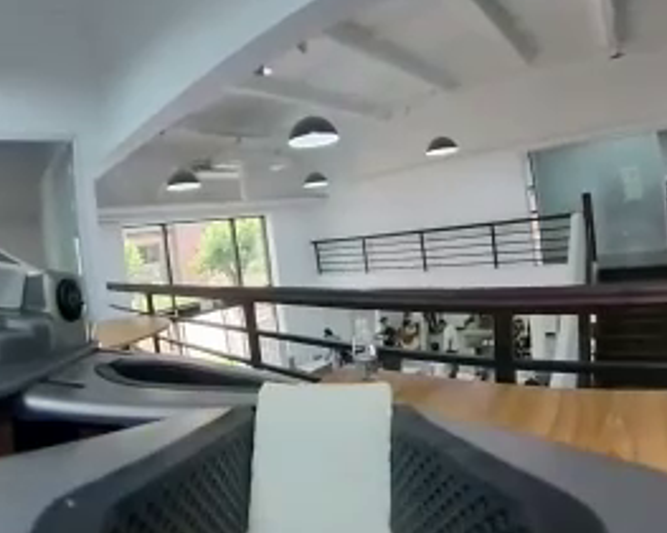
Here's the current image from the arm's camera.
In terms of distance from the camera, by what margin does the spot at (523,303) exceed the block at (318,491)?
A) 0.91 m B) 4.05 m C) 1.92 m D) 0.43 m
A

What is the true 3D distance from the block at (318,491) to the spot at (523,303)?
A) 3.28 m B) 1.06 m C) 1.86 m
B

Next, the distance between the spot at (303,57) and the spot at (622,189).
A) 9.47 m B) 40.01 m C) 19.47 m D) 4.61 m
D

For this image, determine the depth of the spot at (8,381).
A) 0.06 m B) 0.09 m
B

Work out which of the spot at (303,57) and the spot at (622,189) is closer to the camera.
A) the spot at (622,189) B) the spot at (303,57)
B

Who's farther from the camera here, the spot at (556,262) or the spot at (209,3)?
A) the spot at (556,262) B) the spot at (209,3)
A

How far does the spot at (31,148) lie from the point of view of this shot?
A) 0.34 m B) 0.65 m C) 1.27 m D) 2.47 m
D

how far apart the spot at (31,148) and the spot at (209,3)
A) 1.27 m B) 2.03 m C) 0.50 m D) 0.80 m
B

